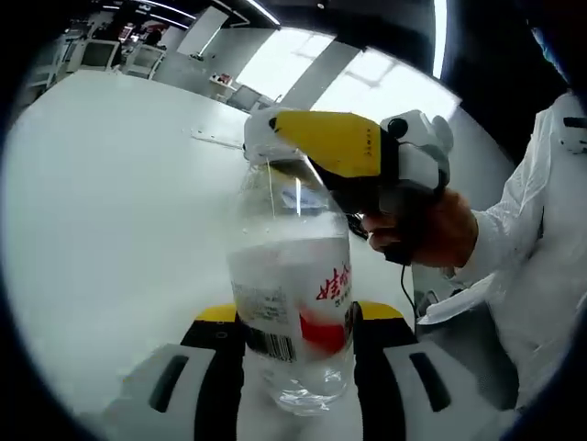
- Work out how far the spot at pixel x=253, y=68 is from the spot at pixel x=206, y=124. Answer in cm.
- About 419.8 centimeters apart.
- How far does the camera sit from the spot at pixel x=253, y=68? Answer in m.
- 3.230 meters.
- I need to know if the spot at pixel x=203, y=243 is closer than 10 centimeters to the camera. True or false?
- false
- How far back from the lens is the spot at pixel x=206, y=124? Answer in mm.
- Approximately 434 millimeters.
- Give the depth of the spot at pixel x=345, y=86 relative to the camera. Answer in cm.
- The camera is 241.1 centimeters from the spot at pixel x=345, y=86.
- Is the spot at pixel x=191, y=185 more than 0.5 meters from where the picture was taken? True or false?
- false
